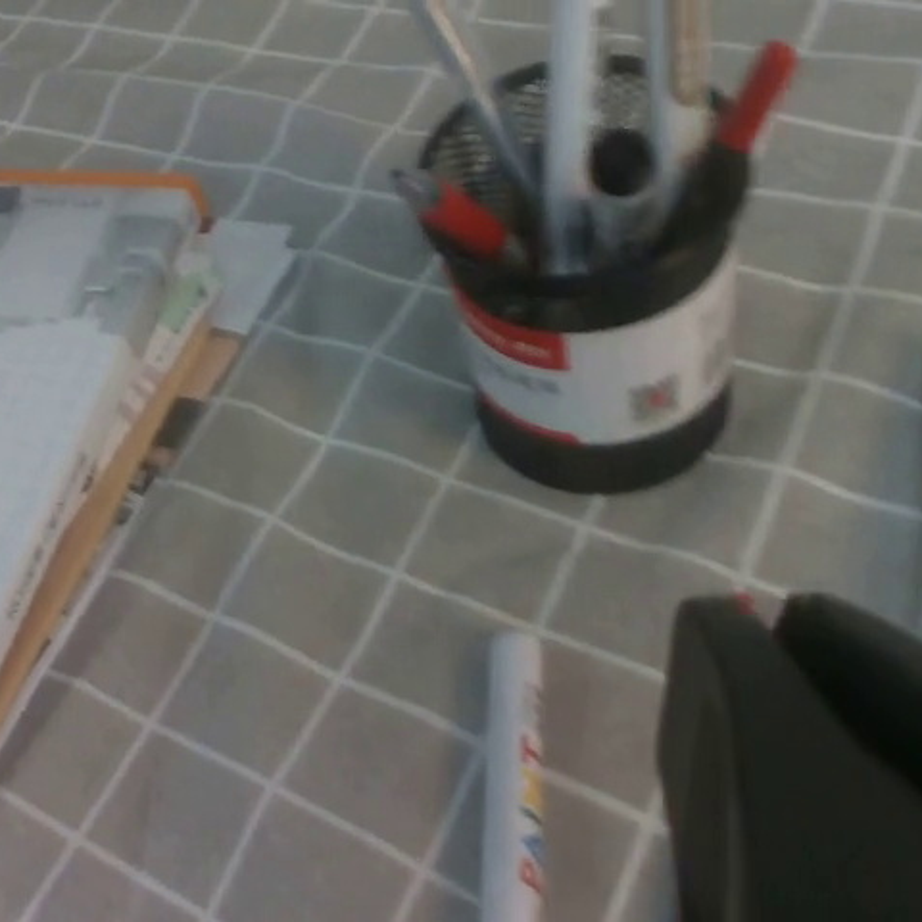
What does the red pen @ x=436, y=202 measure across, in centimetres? 1.2 cm, roughly.
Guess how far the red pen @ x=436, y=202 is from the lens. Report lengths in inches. It's roughly 11.9 in from the lens.
